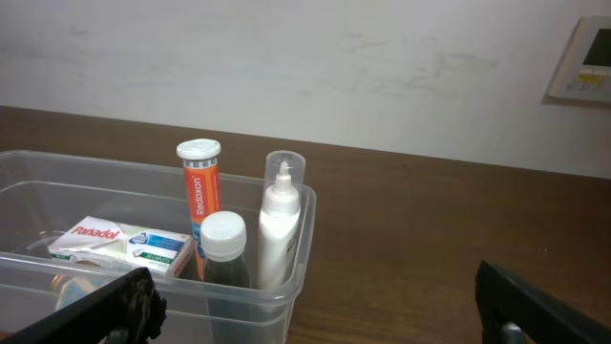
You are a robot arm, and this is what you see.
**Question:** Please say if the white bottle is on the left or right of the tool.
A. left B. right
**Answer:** A

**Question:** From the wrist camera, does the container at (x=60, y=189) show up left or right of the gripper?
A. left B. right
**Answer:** A

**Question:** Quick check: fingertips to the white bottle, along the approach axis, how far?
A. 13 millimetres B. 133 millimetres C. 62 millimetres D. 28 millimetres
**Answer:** B

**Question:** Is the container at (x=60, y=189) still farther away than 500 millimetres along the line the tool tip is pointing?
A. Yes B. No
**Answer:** B

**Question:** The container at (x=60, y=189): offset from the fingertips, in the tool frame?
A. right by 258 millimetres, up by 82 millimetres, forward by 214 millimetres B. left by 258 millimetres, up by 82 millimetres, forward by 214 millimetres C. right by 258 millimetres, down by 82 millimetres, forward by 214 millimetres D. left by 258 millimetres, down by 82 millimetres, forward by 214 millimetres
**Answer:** D

